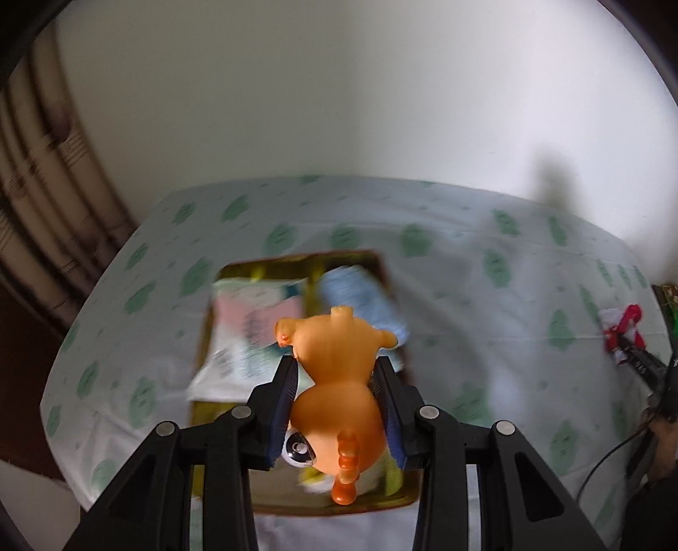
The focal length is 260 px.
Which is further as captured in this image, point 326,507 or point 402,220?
point 402,220

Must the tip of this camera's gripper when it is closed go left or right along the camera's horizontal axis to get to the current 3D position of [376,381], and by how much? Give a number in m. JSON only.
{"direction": "right", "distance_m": 0.018}

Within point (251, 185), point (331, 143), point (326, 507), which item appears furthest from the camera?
point (251, 185)

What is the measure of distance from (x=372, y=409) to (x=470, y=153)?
439 mm

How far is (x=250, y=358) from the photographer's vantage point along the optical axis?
17.0 centimetres

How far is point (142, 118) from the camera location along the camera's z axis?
352 mm

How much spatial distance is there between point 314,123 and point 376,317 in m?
0.351

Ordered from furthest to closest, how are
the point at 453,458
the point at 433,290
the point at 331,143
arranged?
the point at 331,143, the point at 433,290, the point at 453,458

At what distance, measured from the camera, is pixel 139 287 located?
0.331 m

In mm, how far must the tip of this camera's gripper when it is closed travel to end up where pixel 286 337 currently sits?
27

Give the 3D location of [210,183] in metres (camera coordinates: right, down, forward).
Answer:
(-0.272, -0.239, 0.492)

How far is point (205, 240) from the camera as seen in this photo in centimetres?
37.9

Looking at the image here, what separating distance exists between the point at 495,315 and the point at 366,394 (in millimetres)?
240

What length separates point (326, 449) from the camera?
85 mm

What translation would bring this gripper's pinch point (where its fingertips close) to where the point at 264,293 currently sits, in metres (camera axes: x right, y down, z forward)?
(-0.062, -0.034, 0.099)

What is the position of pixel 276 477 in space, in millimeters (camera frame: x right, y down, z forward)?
(-47, 149, 168)

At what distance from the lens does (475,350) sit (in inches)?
9.44

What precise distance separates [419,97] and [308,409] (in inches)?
16.64

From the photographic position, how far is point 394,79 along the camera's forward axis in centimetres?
28.3

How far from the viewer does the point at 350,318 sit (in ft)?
0.405

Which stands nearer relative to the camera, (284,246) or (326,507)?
(326,507)

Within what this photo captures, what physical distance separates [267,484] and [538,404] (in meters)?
0.273

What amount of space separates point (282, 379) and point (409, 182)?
42.7 centimetres

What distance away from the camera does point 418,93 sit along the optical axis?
0.969ft

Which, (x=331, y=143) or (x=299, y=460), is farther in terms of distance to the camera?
(x=331, y=143)

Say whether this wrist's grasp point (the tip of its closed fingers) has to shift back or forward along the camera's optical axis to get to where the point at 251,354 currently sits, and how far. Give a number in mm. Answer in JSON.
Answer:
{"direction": "forward", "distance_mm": 40}

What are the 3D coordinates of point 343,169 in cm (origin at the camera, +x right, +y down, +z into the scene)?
(1.7, -22.0, 43.4)
